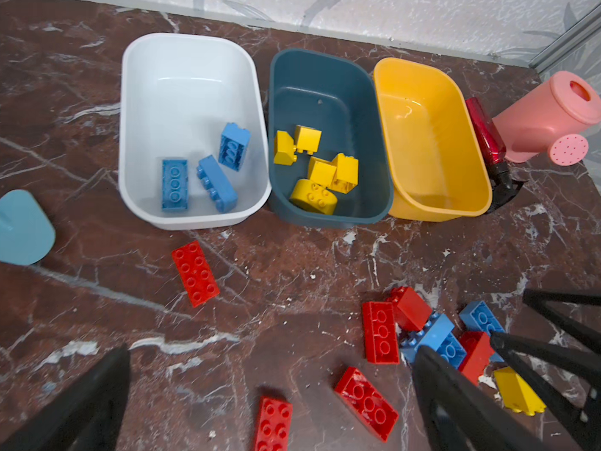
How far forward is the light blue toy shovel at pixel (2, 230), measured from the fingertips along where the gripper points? 201 millimeters more.
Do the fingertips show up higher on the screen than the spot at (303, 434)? Yes.
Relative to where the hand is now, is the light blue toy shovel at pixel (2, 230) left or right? Left, as far as I can tell.
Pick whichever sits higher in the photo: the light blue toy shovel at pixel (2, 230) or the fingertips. The light blue toy shovel at pixel (2, 230) is higher in the photo.
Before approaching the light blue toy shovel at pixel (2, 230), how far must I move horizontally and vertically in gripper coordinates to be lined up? Go 283 millimeters to the left and 75 millimeters down.
